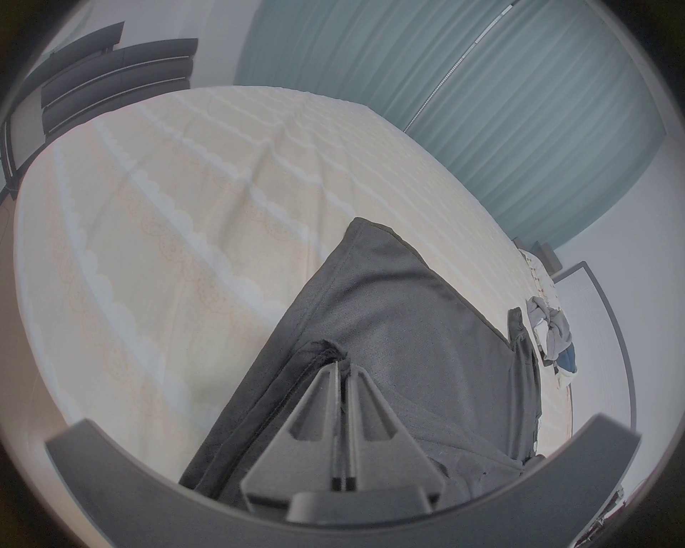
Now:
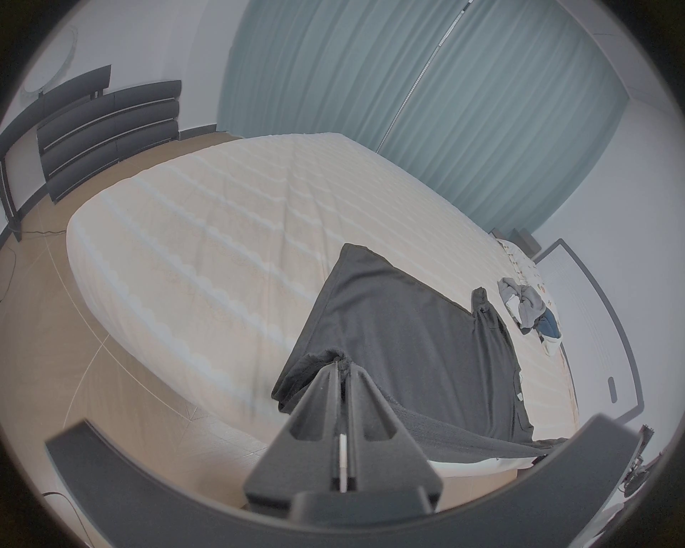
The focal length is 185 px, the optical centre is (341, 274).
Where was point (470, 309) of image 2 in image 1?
[507, 336]
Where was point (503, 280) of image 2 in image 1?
[533, 300]
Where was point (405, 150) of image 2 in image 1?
[435, 135]
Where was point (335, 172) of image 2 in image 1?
[354, 133]
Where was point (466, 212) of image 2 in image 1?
[490, 214]
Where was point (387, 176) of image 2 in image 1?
[415, 154]
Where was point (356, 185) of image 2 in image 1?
[379, 152]
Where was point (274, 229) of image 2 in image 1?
[237, 178]
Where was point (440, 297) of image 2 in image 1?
[482, 321]
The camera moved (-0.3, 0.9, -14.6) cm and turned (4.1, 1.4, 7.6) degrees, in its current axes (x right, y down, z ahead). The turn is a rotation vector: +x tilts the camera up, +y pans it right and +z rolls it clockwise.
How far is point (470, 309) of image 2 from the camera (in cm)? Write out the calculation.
Same point in image 1: (507, 336)
Lens distortion: too large to triangulate
Estimated depth ≈ 42.5 cm
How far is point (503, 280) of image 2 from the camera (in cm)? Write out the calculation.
Same point in image 1: (533, 300)
Lens distortion: too large to triangulate
Estimated depth ≈ 62.5 cm
